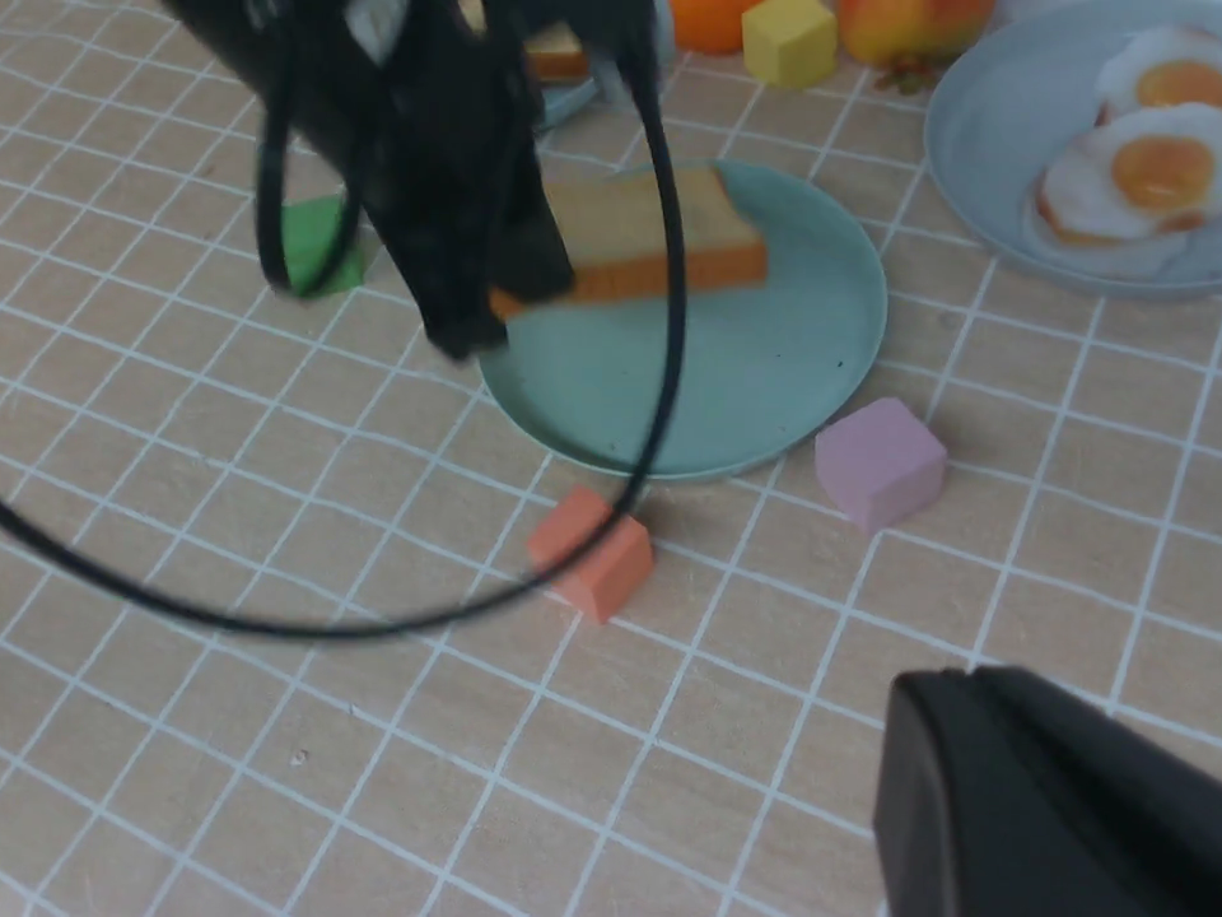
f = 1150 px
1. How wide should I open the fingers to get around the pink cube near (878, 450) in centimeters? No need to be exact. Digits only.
5
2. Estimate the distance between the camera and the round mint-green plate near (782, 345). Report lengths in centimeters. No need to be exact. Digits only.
54
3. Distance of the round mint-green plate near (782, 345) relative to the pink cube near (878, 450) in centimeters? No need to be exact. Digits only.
9
